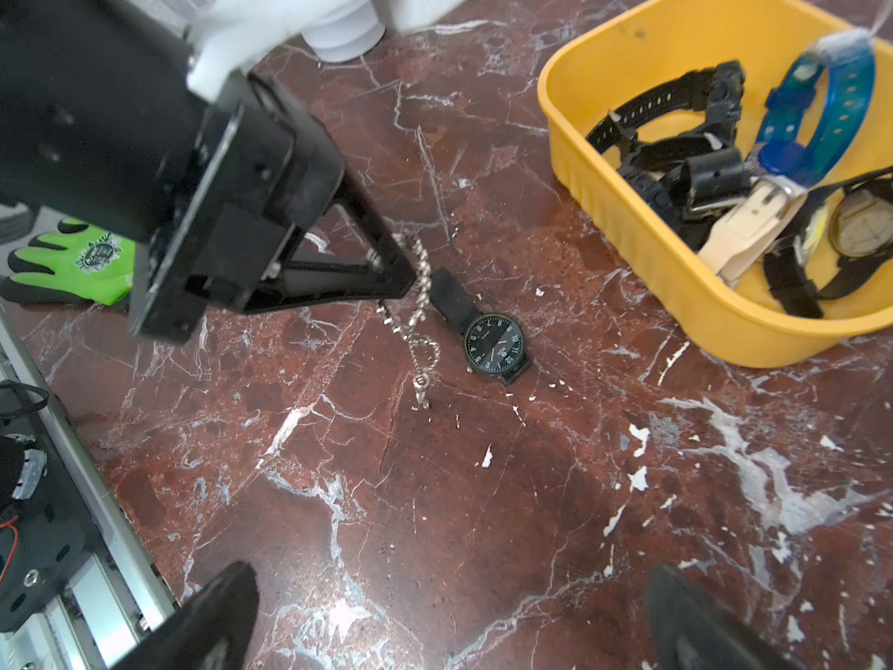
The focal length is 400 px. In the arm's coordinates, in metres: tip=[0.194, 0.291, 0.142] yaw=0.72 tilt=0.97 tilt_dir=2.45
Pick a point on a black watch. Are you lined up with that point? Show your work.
Black watch: pixel (489, 333)
Spot straight below the gripper: (508, 582)
Gap right in the image ≈ -0.002 m
Gap up in the image ≈ 0.134 m
Image right, in the arm's axes = (cos(yaw), sin(yaw)) = (cos(0.72), sin(0.72)) = (0.752, 0.659)
Image up, in the arm's axes = (-sin(yaw), cos(yaw)) = (-0.659, 0.752)
Move = gap right × image right + gap up × image up = -0.002 × (0.752, 0.659) + 0.134 × (-0.659, 0.752) = (-0.090, 0.099) m
Target = tip + move = (0.194, 0.291) + (-0.090, 0.099) = (0.104, 0.390) m
Length of the move = √((-0.090)² + 0.099²) = 0.134 m
Lined up (within 0.02 m)? 0.134 ≥ 0.02, so no
